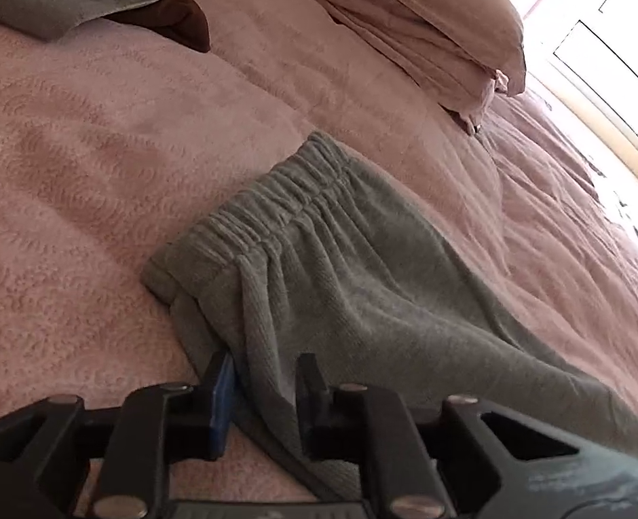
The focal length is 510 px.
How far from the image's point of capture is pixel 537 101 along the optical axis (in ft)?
3.794

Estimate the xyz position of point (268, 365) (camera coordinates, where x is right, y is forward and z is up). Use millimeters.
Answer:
(-17, 169, -36)

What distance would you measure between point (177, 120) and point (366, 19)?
49.7 cm

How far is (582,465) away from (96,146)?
0.786 ft

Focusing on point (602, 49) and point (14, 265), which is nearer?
point (14, 265)

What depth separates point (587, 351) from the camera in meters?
0.423

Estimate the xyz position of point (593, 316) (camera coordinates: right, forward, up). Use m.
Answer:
(0.307, 0.502, -0.065)

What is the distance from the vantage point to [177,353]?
0.178 meters

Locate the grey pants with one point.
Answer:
(340,272)

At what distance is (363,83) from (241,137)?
10.28 inches

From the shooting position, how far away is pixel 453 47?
67.4 centimetres

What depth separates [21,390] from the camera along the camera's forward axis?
13.1 centimetres

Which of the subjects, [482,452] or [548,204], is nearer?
[482,452]

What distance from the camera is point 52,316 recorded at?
0.157 m

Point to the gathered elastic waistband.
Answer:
[265, 211]

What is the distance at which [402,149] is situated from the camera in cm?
48.1

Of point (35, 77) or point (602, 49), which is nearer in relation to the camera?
point (35, 77)

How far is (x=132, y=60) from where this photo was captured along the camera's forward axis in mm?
316

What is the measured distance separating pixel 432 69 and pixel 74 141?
576 millimetres
